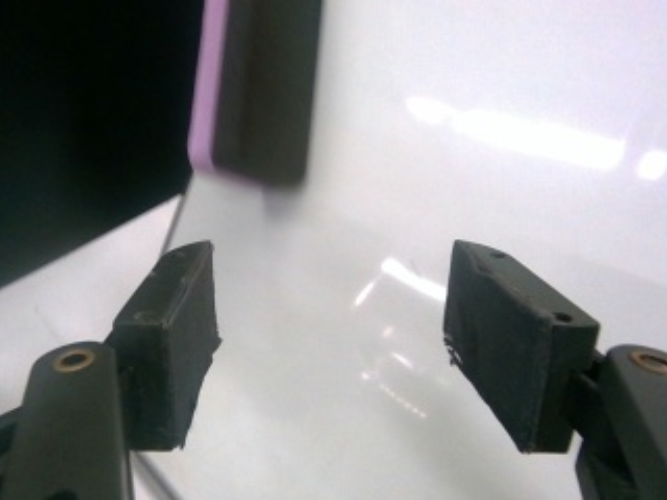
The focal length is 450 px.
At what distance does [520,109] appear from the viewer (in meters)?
0.182

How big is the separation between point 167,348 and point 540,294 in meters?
0.062

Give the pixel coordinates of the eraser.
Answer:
(257, 88)

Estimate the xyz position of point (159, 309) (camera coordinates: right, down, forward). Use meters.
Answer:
(-0.028, 0.010, 0.071)

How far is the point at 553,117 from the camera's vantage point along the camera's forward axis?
0.176 m

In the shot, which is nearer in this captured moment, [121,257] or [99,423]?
[99,423]

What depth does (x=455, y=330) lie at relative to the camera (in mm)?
103

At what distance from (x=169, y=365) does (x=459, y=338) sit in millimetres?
61

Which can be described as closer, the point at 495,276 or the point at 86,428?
the point at 86,428

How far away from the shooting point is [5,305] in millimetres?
384

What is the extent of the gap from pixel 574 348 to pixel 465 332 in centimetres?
2.6

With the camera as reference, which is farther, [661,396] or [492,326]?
[492,326]

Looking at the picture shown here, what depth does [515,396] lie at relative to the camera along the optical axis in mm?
81

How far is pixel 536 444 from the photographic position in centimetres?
7.8

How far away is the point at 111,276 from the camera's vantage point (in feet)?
1.361

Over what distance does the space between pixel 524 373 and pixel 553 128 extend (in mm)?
128

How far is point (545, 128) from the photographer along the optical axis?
17.8cm

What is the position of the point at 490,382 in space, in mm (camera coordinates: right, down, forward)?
(29, 25, 88)
